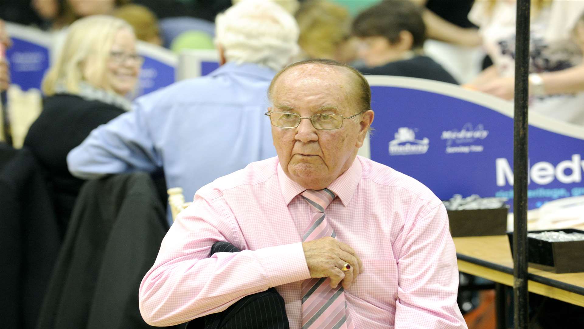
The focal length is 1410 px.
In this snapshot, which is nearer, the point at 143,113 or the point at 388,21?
the point at 143,113

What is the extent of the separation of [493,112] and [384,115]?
1.48 ft

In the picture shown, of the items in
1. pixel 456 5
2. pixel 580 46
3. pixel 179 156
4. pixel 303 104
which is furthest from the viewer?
pixel 456 5

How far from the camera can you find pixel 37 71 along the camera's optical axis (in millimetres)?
10867

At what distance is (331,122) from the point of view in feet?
10.7

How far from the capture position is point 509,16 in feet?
24.6

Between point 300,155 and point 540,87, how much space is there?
2.92 metres

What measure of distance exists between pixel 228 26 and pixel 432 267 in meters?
2.86

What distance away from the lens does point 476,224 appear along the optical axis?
4840 millimetres

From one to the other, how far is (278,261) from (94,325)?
1.39 metres

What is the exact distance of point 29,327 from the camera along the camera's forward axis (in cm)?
578

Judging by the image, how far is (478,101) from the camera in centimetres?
519

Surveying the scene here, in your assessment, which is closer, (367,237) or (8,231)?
(367,237)

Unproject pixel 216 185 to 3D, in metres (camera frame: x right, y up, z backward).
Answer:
(-0.19, -0.05, -3.53)

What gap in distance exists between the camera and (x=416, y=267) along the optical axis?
3283 millimetres

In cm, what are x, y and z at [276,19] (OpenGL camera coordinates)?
(-7, 61, -592)

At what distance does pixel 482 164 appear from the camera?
5.22 meters

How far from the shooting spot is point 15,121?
861 centimetres

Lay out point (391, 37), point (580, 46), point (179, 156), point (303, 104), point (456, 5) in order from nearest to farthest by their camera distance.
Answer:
point (303, 104) < point (179, 156) < point (580, 46) < point (391, 37) < point (456, 5)

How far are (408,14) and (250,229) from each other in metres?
4.51

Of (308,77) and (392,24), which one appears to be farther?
(392,24)

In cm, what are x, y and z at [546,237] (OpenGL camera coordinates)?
(73, -21, -401)

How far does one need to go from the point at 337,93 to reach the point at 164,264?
1.86 ft
